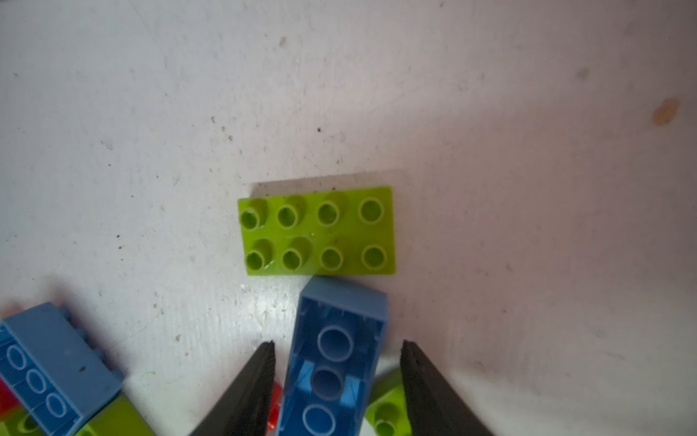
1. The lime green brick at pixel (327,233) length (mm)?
62
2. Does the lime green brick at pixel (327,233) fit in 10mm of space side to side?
no
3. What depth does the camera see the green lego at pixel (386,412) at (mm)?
102
